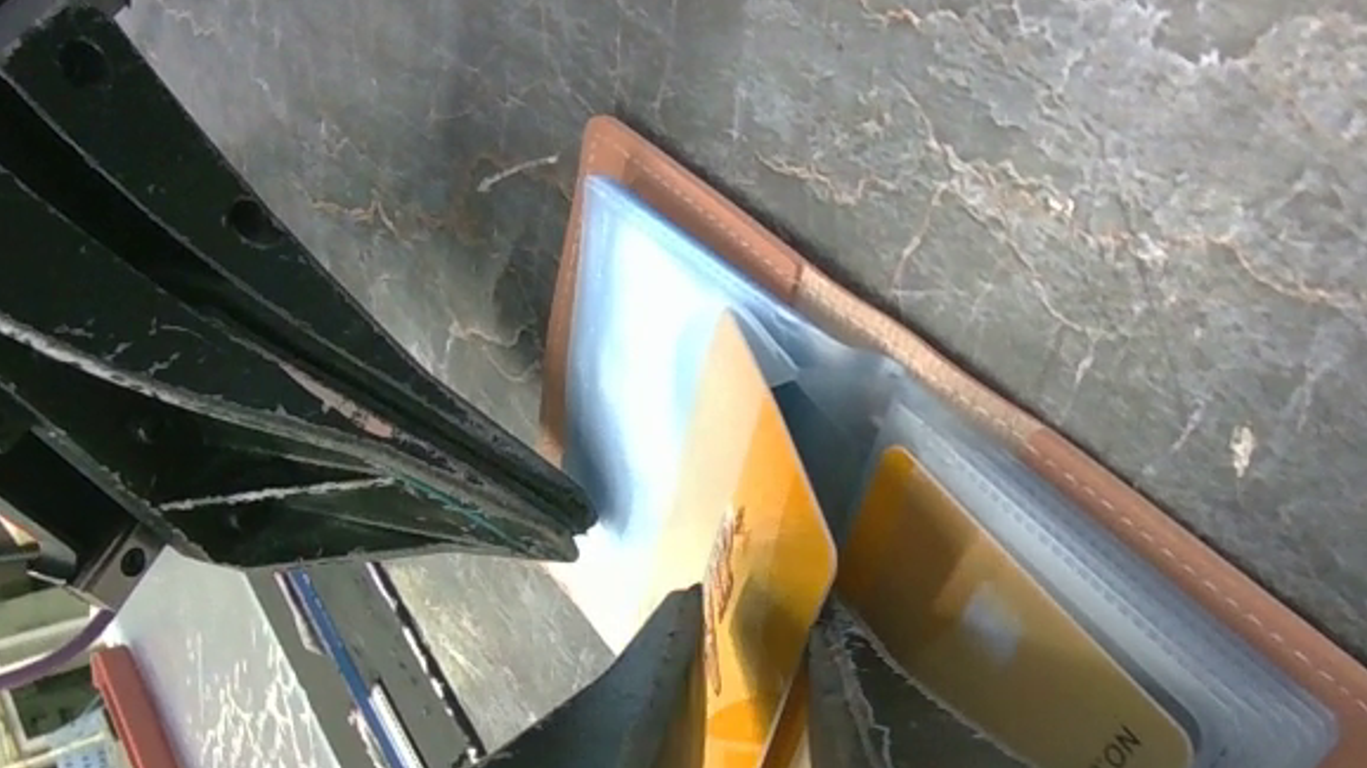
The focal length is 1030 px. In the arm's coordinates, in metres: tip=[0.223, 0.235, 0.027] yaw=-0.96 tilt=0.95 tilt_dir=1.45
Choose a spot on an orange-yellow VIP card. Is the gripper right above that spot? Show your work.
Orange-yellow VIP card: at (942, 591)
Where the gripper would land: (770, 603)
Offset right in the picture ≈ 0.024 m
Offset up in the picture ≈ 0.006 m
Picture right, in the arm's axes = (cos(yaw), sin(yaw)) = (cos(-0.96), sin(-0.96)) = (0.574, -0.819)
Picture up, in the arm's axes = (-sin(yaw), cos(yaw)) = (0.819, 0.574)
Move = offset right × picture right + offset up × picture up = 0.024 × (0.574, -0.819) + 0.006 × (0.819, 0.574) = (0.019, -0.016) m
Target = tip + move = (0.223, 0.235) + (0.019, -0.016) = (0.242, 0.219) m
Length of the move = √(0.019² + (-0.016)²) = 0.025 m
Lined up (within 0.02 m)? 0.025 ≥ 0.02, so no
